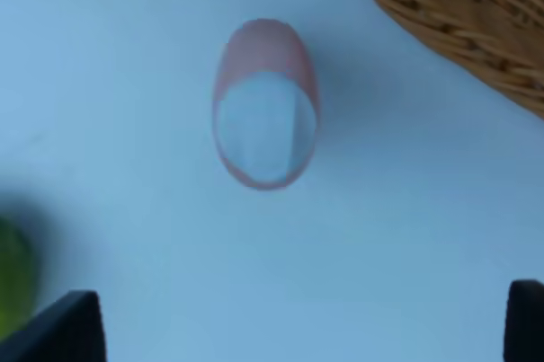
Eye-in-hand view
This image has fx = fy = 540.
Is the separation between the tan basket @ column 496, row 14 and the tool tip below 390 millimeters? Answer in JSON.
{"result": true}
